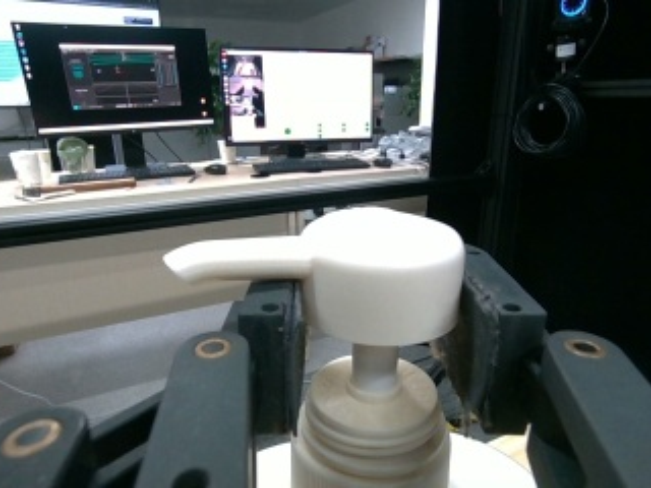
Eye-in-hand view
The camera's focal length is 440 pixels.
- Hey, which is nearer the camera, the surface at (110, 76) or the surface at (369, 375)?
- the surface at (369, 375)
- i need the depth for the surface at (440, 179)
- roughly 118.0 cm
- What depth would a depth sensor at the camera report for the surface at (371, 438)?
- roughly 9.0 cm
- What's farther from the viewpoint: the surface at (464, 80) or the surface at (359, 66)?
- the surface at (359, 66)
